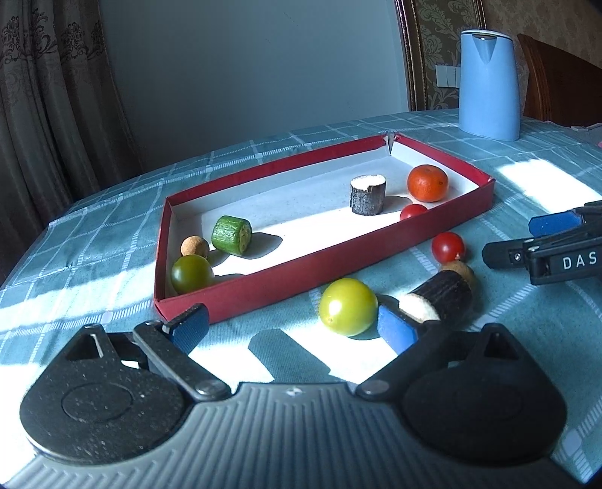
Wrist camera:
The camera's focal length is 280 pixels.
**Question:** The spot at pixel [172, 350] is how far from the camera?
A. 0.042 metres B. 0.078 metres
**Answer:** B

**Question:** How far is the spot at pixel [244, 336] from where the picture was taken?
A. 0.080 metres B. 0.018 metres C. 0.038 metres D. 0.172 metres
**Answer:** D

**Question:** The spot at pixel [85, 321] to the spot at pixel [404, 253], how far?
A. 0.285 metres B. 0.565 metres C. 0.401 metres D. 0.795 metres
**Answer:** A

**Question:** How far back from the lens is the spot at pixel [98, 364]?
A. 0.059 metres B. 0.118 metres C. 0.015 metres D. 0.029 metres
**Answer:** A

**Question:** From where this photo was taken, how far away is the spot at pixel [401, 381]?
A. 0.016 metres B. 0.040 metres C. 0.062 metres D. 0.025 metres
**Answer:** C

